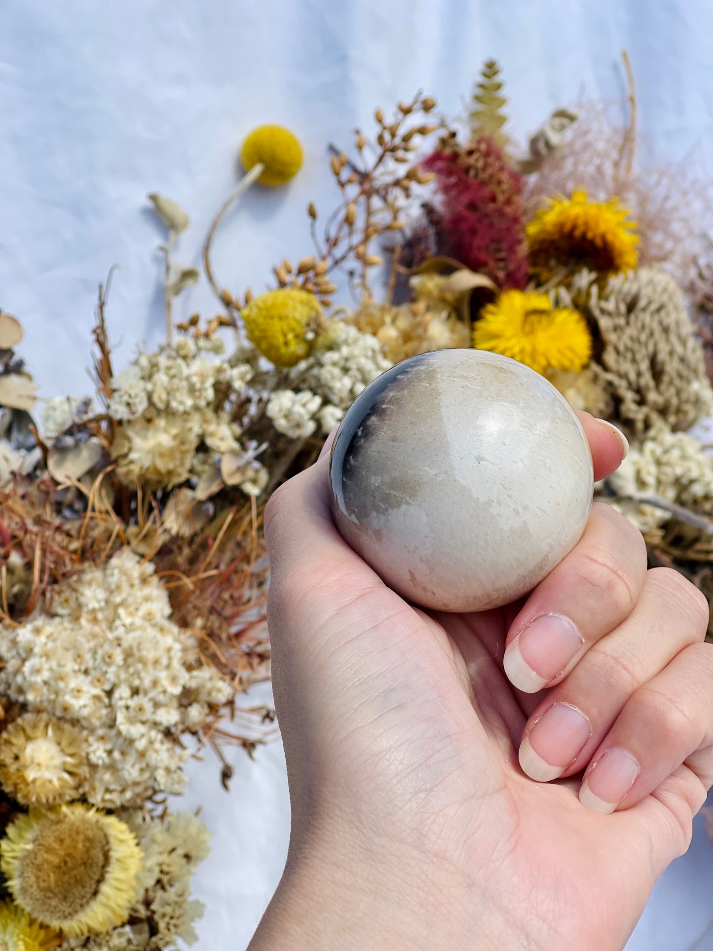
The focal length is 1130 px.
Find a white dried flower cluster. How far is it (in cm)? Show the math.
Location: (174, 380)
Edges: (111, 396), (248, 365)
Apparent span = √((248 − 111)² + (396 − 365)²) = 140 px
Actual span ≈ 4.4 cm
Depth = focal length × actual span ÷ apparent span = 1130 × 4.4 ÷ 140 = 35.5 cm
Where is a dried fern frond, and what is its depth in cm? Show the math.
Location: (490, 104)
Edges: (489, 60), (501, 147)
Apparent span = √((501 − 489)² + (147 − 60)²) = 88 px
Actual span ≈ 3.9 cm
Depth = focal length × actual span ÷ apparent span = 1130 × 3.9 ÷ 88 = 50.1 cm
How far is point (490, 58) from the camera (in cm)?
53.6
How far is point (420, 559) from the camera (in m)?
0.253
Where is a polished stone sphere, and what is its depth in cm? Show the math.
Location: (461, 479)
Edges: (347, 415), (575, 542)
Apparent span = √((575 − 347)² + (542 − 415)²) = 261 px
Actual span ≈ 5.9 cm
Depth = focal length × actual span ÷ apparent span = 1130 × 5.9 ÷ 261 = 25.5 cm
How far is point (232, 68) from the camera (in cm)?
49.3
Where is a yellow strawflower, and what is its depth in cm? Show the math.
Location: (533, 332)
Edges: (480, 318), (590, 347)
Apparent span = √((590 − 480)² + (347 − 318)²) = 114 px
Actual span ≈ 4.1 cm
Depth = focal length × actual span ÷ apparent span = 1130 × 4.1 ÷ 114 = 40.6 cm
